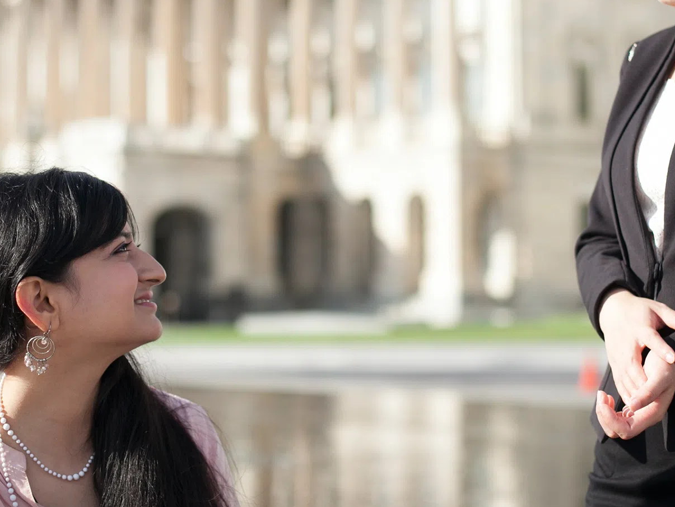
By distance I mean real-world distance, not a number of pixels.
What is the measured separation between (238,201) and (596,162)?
14.5 m

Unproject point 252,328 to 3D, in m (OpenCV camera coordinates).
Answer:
(-2.95, 2.61, 49.69)

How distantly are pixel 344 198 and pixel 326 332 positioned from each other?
14096 millimetres

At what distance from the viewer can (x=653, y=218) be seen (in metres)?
3.63

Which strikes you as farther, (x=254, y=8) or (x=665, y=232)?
(x=254, y=8)

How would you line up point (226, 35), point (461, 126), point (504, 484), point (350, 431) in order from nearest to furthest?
point (504, 484), point (350, 431), point (461, 126), point (226, 35)

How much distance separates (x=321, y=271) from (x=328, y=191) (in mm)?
3936

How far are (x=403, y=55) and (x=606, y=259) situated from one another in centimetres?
5324

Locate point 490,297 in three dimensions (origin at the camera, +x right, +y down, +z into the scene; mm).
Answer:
(5977, 1714, 55265)

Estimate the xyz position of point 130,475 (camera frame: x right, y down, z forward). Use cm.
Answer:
(-52, 55, 362)

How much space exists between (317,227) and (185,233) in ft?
18.6

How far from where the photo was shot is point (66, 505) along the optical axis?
3.67m

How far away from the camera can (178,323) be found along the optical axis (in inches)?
2188

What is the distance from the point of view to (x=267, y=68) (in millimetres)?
60964

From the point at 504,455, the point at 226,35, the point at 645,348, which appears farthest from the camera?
the point at 226,35

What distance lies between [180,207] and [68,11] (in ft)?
61.4

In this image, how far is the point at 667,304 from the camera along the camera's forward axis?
352 centimetres

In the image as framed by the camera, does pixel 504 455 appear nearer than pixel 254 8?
Yes

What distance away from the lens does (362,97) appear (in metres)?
61.8

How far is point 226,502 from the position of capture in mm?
3836

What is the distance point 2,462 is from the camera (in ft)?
11.8

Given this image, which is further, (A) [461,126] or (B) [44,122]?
(B) [44,122]

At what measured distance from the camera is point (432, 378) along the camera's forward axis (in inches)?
1056
